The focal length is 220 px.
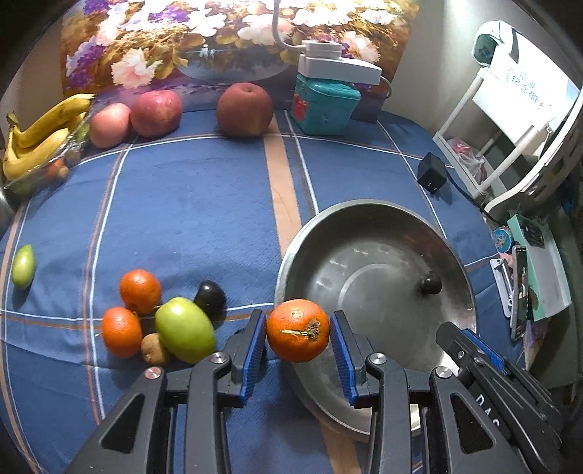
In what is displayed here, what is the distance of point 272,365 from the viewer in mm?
163

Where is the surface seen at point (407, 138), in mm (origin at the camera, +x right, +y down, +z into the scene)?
(240, -252, 386)

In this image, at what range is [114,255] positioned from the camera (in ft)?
0.55

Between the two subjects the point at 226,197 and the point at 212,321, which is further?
the point at 226,197

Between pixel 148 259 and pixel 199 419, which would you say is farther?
pixel 148 259

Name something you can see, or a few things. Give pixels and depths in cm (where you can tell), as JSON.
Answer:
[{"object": "small brown fruit", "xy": [153, 350], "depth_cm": 12.9}, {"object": "dark plum", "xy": [210, 297], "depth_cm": 15.9}, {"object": "teal box", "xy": [324, 108], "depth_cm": 25.7}, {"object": "green apple", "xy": [184, 335], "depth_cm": 12.8}, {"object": "steel bowl", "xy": [364, 202], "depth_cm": 21.6}, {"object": "small green fruit", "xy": [22, 266]}]

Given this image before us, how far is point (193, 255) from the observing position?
185 mm

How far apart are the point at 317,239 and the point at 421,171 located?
26.2 centimetres

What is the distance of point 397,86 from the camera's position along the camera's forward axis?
1.202 ft

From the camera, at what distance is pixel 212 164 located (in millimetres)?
233

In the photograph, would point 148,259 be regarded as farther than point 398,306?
No

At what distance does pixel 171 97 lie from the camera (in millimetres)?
210

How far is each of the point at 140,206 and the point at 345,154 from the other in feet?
0.91

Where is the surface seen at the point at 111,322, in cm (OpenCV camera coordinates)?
(-13.4, 4.8, 11.7)

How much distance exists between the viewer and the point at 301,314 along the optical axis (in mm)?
115

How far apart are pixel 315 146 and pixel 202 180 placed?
0.531 feet

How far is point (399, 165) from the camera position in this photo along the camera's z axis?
0.32m

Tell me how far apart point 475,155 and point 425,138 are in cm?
16.6
